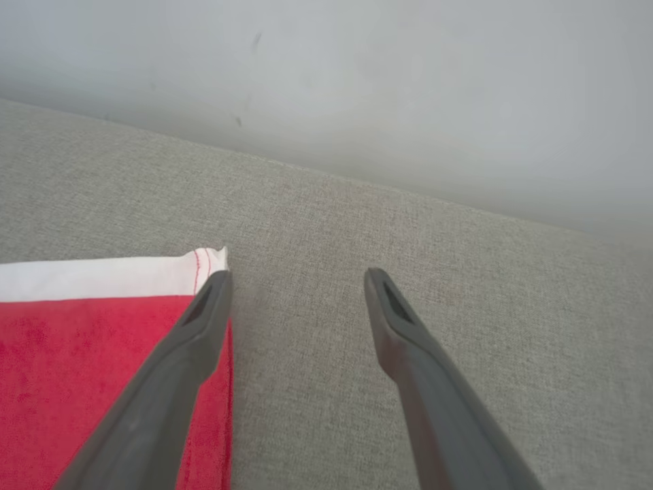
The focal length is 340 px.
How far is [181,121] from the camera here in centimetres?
35.8

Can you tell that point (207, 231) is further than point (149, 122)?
No

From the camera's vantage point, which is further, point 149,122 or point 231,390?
point 149,122

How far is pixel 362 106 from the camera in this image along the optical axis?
298mm

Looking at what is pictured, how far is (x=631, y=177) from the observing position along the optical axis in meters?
0.29

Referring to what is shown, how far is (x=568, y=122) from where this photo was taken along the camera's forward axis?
0.872 feet

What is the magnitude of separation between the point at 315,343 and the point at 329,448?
0.04 metres

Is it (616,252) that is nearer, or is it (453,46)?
(616,252)

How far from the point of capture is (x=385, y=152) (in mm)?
330

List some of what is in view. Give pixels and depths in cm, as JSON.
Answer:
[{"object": "garment", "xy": [11, 368], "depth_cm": 12.6}]

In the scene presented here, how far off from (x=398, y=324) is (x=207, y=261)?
10.8cm

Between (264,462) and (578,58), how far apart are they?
0.988ft

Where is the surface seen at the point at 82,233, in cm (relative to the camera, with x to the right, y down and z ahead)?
(-12.6, -0.6, 16.6)

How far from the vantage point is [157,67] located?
312mm

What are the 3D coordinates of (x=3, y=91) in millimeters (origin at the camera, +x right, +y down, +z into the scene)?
(-384, -184, 378)

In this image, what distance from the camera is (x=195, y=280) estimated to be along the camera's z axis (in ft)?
0.51

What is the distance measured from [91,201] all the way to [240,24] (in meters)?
0.18

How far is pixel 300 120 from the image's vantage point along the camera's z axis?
1.065 ft
